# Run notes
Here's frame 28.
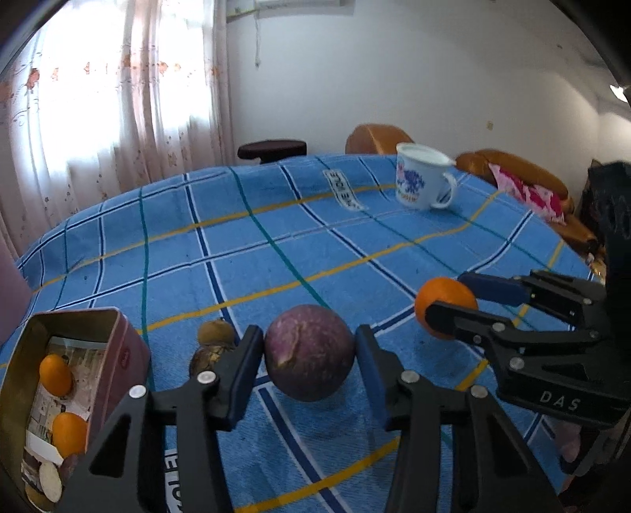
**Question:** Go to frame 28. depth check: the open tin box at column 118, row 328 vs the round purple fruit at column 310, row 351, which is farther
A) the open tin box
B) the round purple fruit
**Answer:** A)

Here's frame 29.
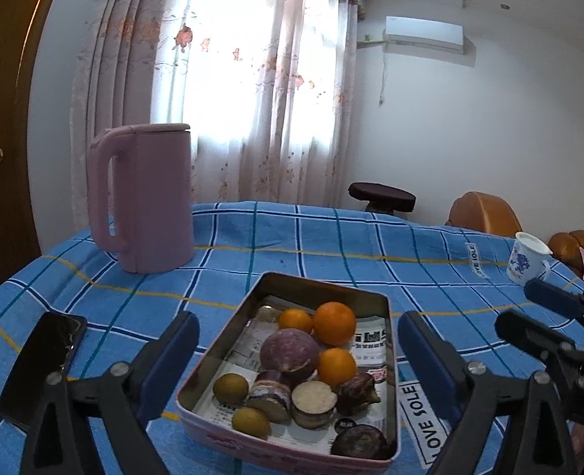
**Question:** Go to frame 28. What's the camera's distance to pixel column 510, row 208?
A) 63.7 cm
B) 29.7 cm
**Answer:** B)

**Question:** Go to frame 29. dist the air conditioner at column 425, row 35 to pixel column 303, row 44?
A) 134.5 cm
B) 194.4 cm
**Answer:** A)

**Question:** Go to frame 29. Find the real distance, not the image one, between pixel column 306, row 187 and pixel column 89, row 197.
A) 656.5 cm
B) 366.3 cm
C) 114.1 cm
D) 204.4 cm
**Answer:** D)

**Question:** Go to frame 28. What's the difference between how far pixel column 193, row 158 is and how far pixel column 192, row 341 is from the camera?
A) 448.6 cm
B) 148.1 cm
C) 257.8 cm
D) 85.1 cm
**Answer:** B)

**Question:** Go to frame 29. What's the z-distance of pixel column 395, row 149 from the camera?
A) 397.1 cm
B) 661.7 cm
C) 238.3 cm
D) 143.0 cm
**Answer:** C)

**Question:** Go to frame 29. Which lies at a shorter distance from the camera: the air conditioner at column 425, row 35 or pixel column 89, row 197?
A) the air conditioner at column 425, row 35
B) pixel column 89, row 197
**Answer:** B)

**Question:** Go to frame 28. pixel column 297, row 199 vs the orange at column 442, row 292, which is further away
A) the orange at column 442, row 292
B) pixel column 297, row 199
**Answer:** B)

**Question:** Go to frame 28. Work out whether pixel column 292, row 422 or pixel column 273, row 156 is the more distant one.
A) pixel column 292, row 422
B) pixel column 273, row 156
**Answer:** B)

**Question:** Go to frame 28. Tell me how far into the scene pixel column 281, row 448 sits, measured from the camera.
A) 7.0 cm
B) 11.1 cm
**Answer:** B)

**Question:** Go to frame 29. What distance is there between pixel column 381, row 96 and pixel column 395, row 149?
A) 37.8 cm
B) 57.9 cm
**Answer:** B)

